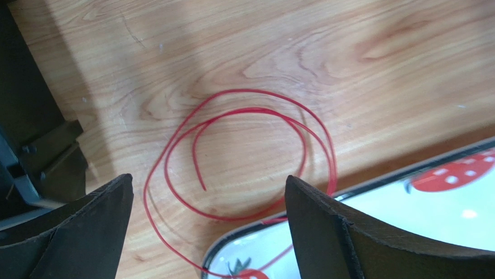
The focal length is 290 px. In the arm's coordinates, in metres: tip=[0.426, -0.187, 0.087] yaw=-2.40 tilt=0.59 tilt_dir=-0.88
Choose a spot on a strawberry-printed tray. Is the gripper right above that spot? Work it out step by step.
Strawberry-printed tray: at (432, 198)
Spot straight below the gripper: (206, 144)
Gap right in the image ≈ 0.187 m
Gap up in the image ≈ -0.047 m
Image right, in the arm's axes = (cos(yaw), sin(yaw)) = (cos(-2.40), sin(-2.40)) = (-0.737, -0.675)
Image up, in the arm's axes = (-sin(yaw), cos(yaw)) = (0.675, -0.737)
Move = gap right × image right + gap up × image up = 0.187 × (-0.737, -0.675) + (-0.047) × (0.675, -0.737) = (-0.170, -0.092) m
Target = tip + move = (0.426, -0.187) + (-0.170, -0.092) = (0.256, -0.279) m
Length of the move = √((-0.170)² + (-0.092)²) = 0.193 m
Lined up (within 0.02 m)? 0.193 ≥ 0.02, so no
